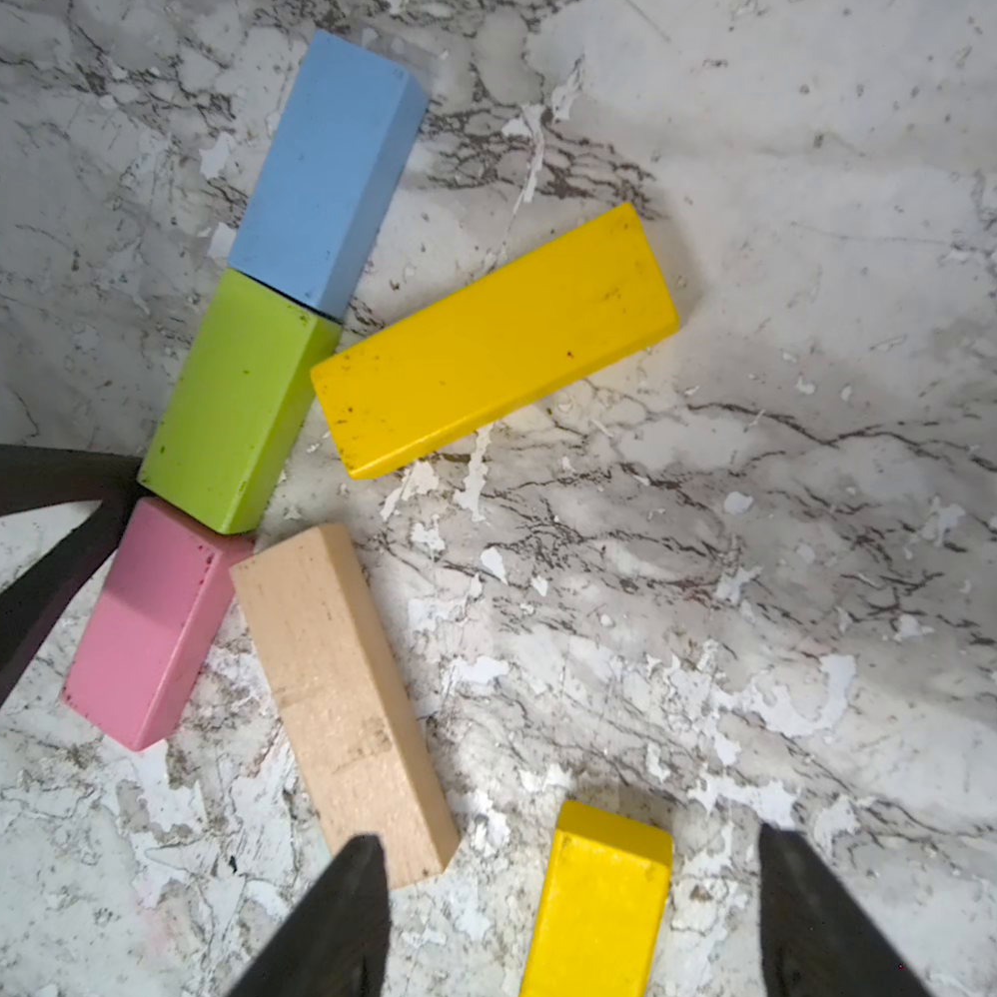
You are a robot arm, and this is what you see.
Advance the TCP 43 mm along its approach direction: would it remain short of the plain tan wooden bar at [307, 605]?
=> yep
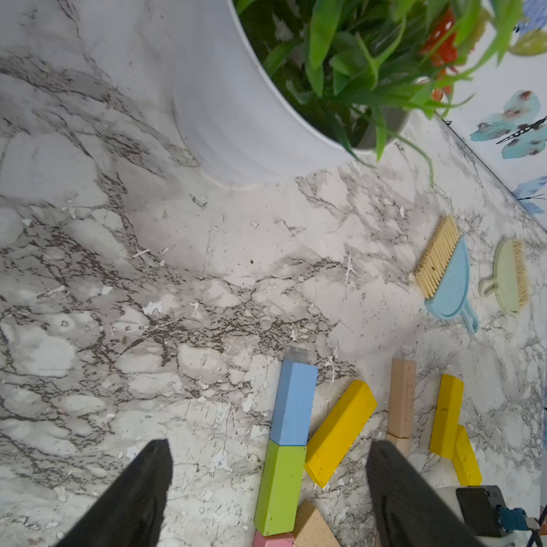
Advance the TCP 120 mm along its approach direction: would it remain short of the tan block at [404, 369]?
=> yep
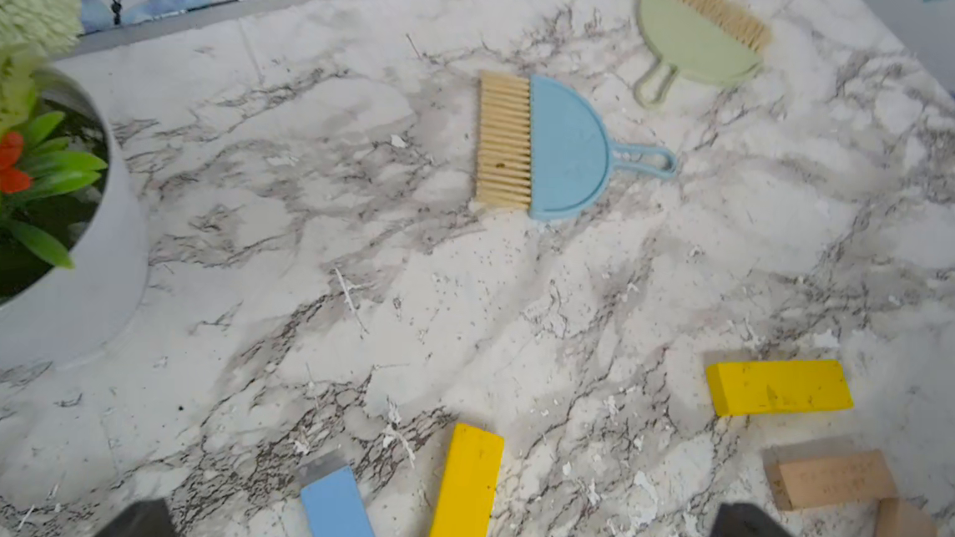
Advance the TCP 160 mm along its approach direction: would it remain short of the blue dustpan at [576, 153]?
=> yep
